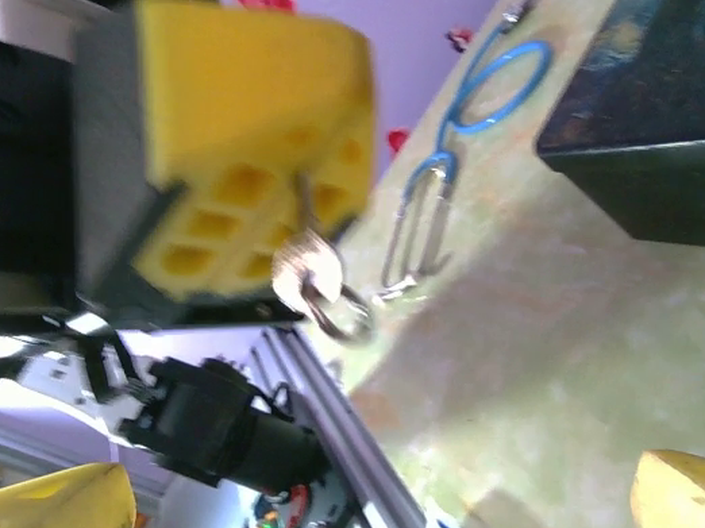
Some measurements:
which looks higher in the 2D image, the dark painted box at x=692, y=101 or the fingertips the dark painted box at x=692, y=101
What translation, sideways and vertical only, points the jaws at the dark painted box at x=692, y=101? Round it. right 0.12 meters; up 0.05 meters
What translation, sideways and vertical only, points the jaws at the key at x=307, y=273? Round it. left 0.02 meters; up 0.02 meters
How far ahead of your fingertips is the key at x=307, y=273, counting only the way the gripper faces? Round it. 0.04 meters
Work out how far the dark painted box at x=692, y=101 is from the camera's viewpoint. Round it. 0.20 meters
